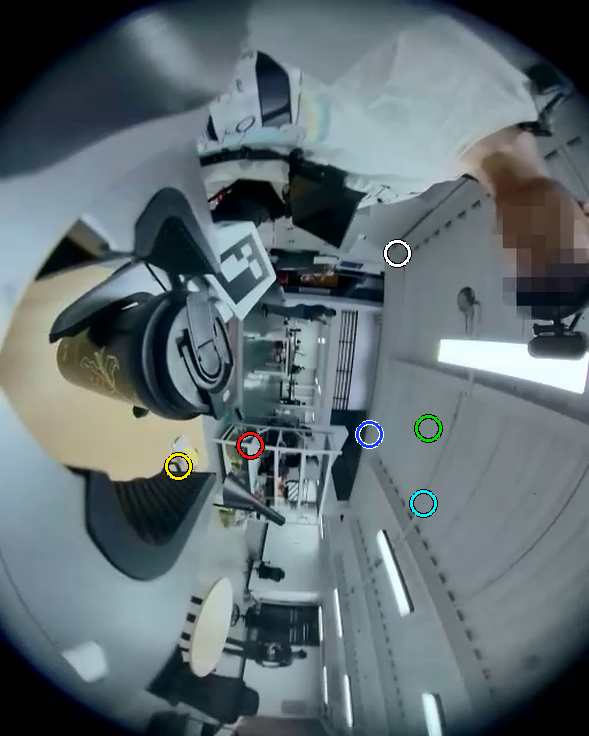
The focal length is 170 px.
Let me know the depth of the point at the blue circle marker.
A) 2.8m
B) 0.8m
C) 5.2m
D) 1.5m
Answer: A) 2.8m
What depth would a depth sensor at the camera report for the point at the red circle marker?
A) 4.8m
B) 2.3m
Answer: B) 2.3m
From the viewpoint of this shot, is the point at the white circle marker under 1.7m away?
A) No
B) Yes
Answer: A) No
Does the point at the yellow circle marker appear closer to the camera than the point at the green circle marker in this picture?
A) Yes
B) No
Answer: A) Yes
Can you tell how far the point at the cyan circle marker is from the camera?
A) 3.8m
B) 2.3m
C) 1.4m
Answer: C) 1.4m
